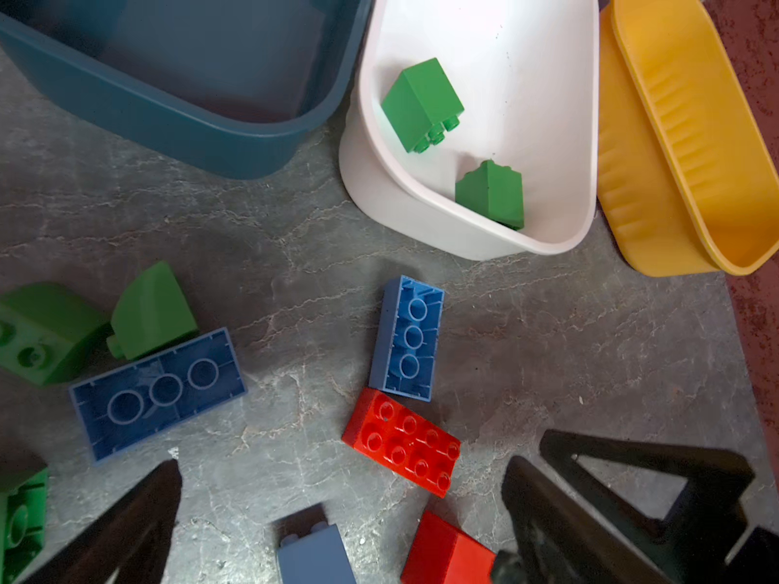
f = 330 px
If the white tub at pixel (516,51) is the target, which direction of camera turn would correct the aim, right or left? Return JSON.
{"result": "right"}
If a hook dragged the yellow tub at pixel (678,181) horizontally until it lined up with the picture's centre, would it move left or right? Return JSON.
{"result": "left"}
